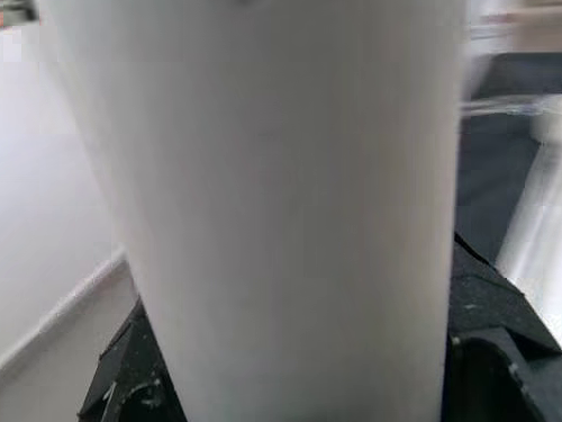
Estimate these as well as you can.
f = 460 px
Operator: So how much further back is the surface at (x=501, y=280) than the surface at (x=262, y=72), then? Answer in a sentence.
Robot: The range offset of the surface at (x=501, y=280) beyond the surface at (x=262, y=72) is 3 centimetres.
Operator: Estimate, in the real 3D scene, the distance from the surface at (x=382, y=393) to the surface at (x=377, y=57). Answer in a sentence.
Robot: The direct distance between the surface at (x=382, y=393) and the surface at (x=377, y=57) works out to 4 centimetres.
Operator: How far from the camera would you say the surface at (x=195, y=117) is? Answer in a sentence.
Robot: The surface at (x=195, y=117) is at a depth of 5 centimetres.
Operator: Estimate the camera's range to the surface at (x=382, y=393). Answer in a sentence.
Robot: From the look of it, the surface at (x=382, y=393) is 6 centimetres from the camera.
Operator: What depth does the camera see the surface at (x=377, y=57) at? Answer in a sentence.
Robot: The z-distance from the camera to the surface at (x=377, y=57) is 5 centimetres.
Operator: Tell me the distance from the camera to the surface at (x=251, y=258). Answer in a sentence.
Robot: The surface at (x=251, y=258) appears at a camera distance of 5 centimetres.
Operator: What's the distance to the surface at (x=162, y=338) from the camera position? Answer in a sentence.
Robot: The camera sees the surface at (x=162, y=338) at a depth of 6 centimetres.
